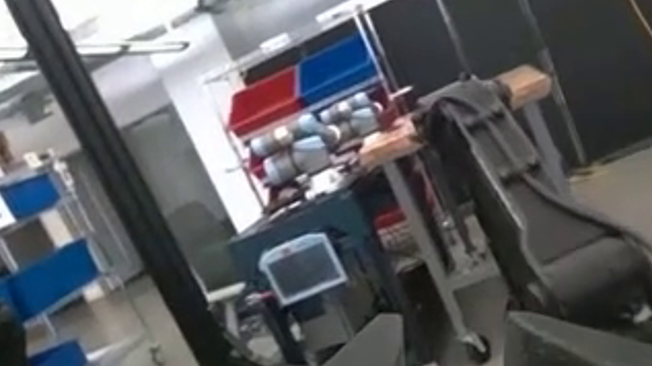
The spot at pixel 103,307 has a depth from the camera of 5.1 metres.
Between the spot at pixel 249,274 and the spot at pixel 173,38, the distance is 3.0 metres.
Measured from the camera, the spot at pixel 439,77 is 4.5 metres away.
In this photo, of the spot at pixel 636,122 and the spot at pixel 173,38, the one closer to the camera is the spot at pixel 636,122.
